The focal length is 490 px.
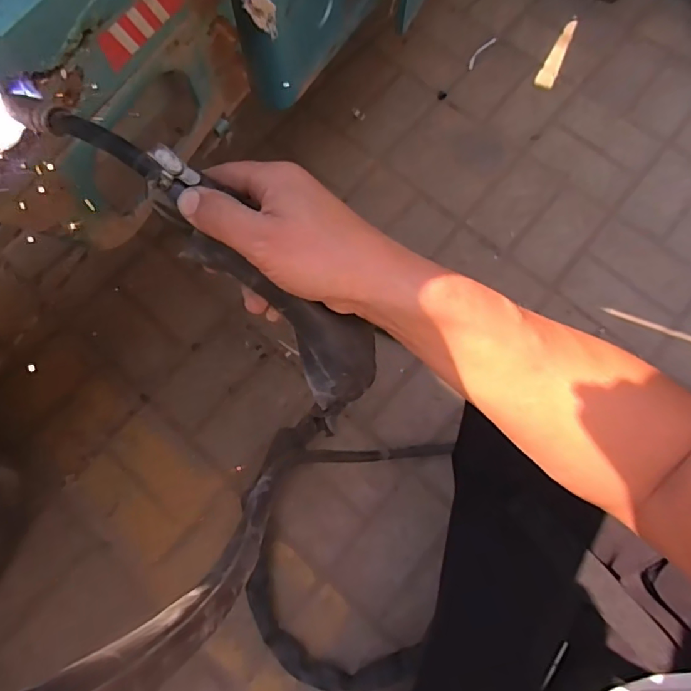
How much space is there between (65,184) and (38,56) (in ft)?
0.364

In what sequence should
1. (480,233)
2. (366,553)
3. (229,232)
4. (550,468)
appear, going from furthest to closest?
1. (480,233)
2. (366,553)
3. (550,468)
4. (229,232)

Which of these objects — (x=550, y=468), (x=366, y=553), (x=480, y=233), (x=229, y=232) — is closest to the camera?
(x=229, y=232)

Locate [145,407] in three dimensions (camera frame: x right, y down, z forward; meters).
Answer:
(-0.331, 0.098, 0.819)

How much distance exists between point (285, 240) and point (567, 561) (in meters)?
0.394

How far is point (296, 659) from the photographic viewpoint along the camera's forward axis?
722mm

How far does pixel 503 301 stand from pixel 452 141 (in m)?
0.766

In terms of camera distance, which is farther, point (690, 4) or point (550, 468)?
point (690, 4)

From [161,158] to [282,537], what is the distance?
0.647m

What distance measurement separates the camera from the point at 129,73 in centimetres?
38.0

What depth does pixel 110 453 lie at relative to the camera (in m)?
0.799

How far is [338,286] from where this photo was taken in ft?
0.841

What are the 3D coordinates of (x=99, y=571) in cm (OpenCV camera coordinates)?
(-37.4, 33.8, 77.5)

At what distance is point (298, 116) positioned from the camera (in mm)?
936

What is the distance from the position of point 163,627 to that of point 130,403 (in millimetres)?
738

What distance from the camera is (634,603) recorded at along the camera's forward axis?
17.13 inches

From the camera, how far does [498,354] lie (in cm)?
27.6

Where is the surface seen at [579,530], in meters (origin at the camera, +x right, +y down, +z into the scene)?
(0.208, 0.161, 0.457)

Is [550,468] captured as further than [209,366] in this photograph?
No

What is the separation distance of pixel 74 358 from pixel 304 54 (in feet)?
1.980

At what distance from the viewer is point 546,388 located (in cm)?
28.0

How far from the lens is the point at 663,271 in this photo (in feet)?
2.819

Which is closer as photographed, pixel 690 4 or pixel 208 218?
pixel 208 218
